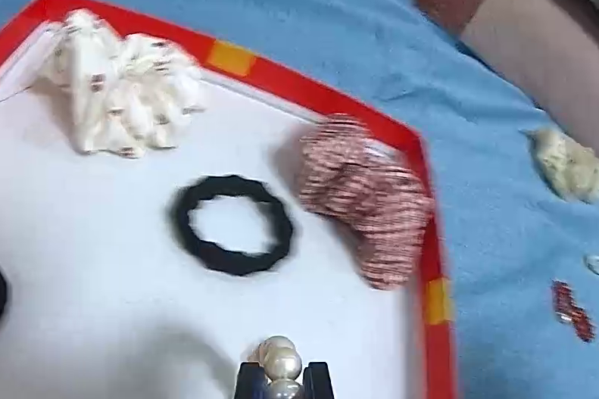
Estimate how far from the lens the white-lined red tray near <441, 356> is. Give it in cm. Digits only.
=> 21.6
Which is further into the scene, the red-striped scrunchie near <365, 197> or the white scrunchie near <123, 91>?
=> red-striped scrunchie
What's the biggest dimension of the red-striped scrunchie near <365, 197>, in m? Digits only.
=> 0.092
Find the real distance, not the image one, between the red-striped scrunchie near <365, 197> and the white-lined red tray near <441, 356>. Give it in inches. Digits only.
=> 3.5
